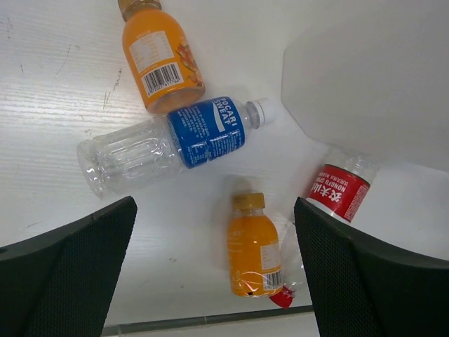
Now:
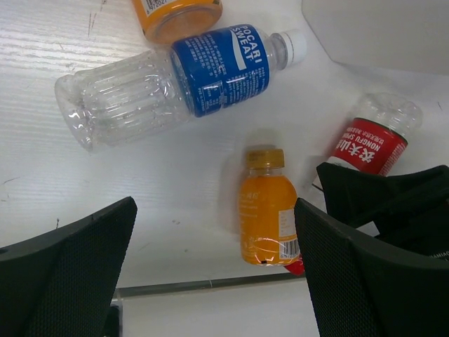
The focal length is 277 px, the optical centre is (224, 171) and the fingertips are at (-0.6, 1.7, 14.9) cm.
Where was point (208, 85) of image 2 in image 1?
[195, 144]
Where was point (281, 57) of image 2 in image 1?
[254, 120]
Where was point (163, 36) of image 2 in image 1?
[161, 108]
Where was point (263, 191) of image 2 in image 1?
[247, 229]
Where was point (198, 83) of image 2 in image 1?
[187, 143]
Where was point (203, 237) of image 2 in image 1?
[196, 274]
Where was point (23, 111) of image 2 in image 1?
[49, 167]
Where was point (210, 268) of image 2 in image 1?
[204, 304]
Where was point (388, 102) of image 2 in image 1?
[351, 152]
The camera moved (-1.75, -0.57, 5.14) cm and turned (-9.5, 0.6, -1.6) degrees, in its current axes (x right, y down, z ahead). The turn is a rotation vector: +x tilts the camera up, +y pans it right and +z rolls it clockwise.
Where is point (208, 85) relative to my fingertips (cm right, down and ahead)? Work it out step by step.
In image 1: (195, 144)
Lens distortion: small
Corrected for the turn = (195, 144) rotated by (9.5, -0.6, 1.6) degrees = (193, 95)
Shift in x = 193 - 208 = -15 px
Pixels from centre = 193 - 224 = -31 px
Depth = (focal length · move right - pixels from centre · move ahead) / shift = (277 · (-1.75) - (-31) · 5.14) / (-15) = (-484.75 - (-159.34)) / (-15) = -325.41 / (-15) = 21.7 cm
Right of the camera = (x - centre x) · depth / focal length = (208 - 224) · 21.7 / 277 = -1.3 cm
Down from the camera = (y - centre y) · depth / focal length = (85 - 171) · 21.7 / 277 = -6.7 cm
Offset = (right, down, depth) - fingertips = (-1.3, -6.7, 21.7) - (-0.6, 1.7, 14.9) = (-0.7, -8.4, 6.8) cm
Between the fingers? no
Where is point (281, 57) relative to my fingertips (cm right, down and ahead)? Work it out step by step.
In image 1: (254, 120)
Lens distortion: small
Corrected for the turn = (254, 120) rotated by (9.5, -0.6, 1.6) degrees = (255, 72)
Shift in x = 255 - 281 = -26 px
Pixels from centre = 255 - 224 = 31 px
Depth = (focal length · move right - pixels from centre · move ahead) / shift = (277 · (-1.75) - 31 · 5.14) / (-26) = (-484.75 - 159.34) / (-26) = -644.09 / (-26) = 24.8 cm
Right of the camera = (x - centre x) · depth / focal length = (281 - 224) · 24.8 / 277 = 5.1 cm
Down from the camera = (y - centre y) · depth / focal length = (57 - 171) · 24.8 / 277 = -10.2 cm
Offset = (right, down, depth) - fingertips = (5.1, -10.2, 24.8) - (-0.6, 1.7, 14.9) = (5.7, -11.9, 9.9) cm
Between the fingers? no
